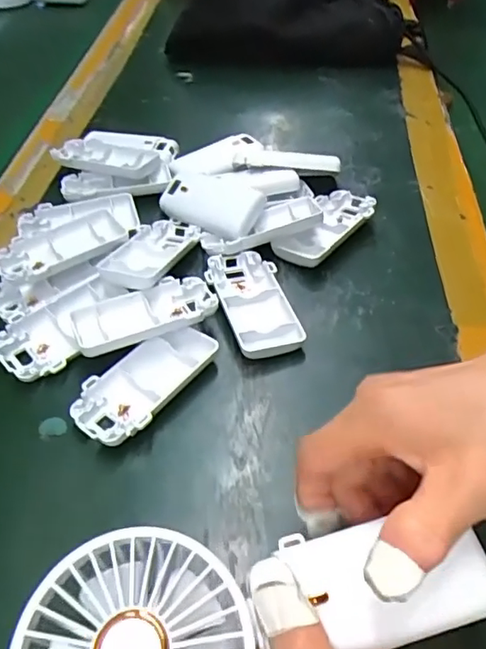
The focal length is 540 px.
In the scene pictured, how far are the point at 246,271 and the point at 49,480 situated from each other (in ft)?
0.651

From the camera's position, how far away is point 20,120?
3.037 feet

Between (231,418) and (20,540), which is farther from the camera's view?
(231,418)

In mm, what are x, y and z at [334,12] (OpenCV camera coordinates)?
(107, -368, 628)

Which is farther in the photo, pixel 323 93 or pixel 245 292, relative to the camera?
pixel 323 93

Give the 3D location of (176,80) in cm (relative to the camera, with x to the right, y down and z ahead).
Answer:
(-8.4, -30.8, 67.0)

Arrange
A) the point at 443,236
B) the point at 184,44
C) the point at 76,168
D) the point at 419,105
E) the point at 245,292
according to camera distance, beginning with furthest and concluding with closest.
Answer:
the point at 184,44, the point at 419,105, the point at 76,168, the point at 443,236, the point at 245,292

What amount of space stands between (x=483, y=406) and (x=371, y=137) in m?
0.410

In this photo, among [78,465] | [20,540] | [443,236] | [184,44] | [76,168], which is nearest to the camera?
[20,540]

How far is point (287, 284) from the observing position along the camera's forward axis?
40.2 cm

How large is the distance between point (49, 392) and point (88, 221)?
147 mm

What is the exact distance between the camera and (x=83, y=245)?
41.8 centimetres

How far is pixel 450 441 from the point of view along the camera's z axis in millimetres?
198

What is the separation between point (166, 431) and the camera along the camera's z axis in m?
0.323

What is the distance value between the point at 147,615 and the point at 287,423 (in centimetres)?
14.9

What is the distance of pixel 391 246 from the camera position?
0.435 meters

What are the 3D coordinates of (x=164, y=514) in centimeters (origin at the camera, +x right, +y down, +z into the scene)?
(-4.2, 10.1, 29.0)

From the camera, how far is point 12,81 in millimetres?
885

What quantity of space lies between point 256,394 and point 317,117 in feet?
1.186

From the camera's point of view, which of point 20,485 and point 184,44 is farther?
point 184,44

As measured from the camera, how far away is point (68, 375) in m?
0.351

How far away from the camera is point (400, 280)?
0.407 m

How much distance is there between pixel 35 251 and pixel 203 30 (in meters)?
0.410
